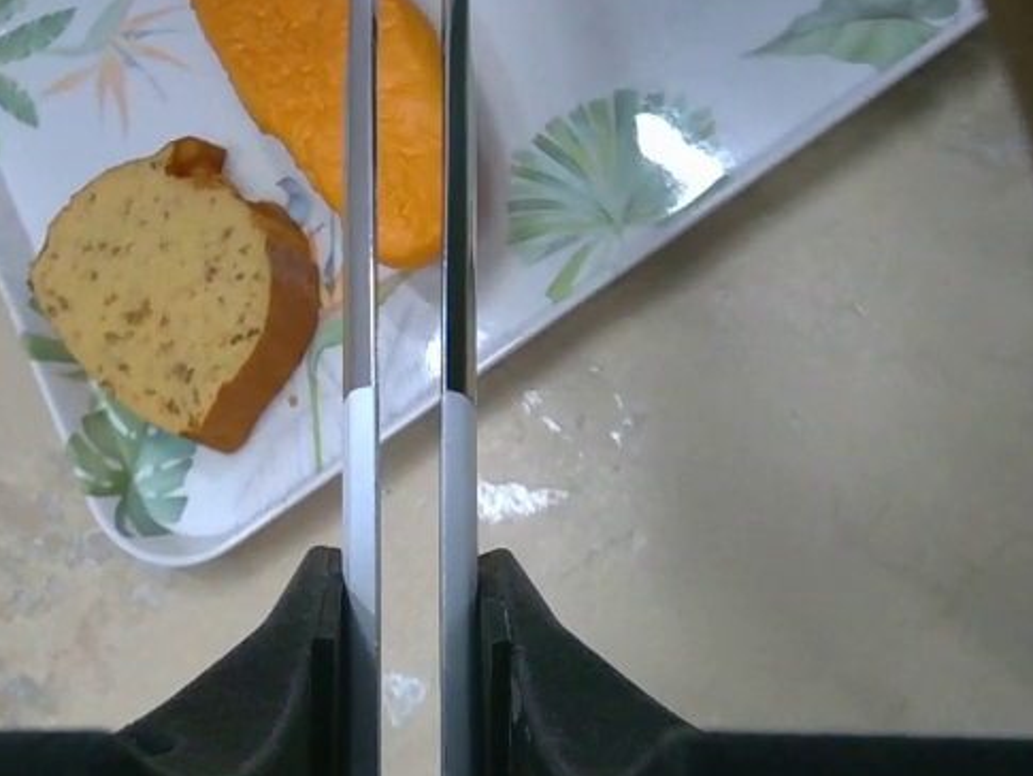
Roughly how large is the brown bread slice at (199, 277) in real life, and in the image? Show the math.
Actual span ≈ 8.7 cm
Edge pixels: (97, 381), (273, 204)
Span in pixels = √((273 - 97)² + (381 - 204)²) = 250 px
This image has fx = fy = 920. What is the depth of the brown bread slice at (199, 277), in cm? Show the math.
Depth = focal length · actual span / span in pixels = 920 · 8.7 / 250 = 32.0 cm
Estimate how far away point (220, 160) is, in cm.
34.3
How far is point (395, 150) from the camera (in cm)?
27.6
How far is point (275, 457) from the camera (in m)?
0.319
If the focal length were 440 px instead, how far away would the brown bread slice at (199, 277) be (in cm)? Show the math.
Depth = focal length · actual span / span in pixels = 440 · 8.7 / 250 = 15.3 cm
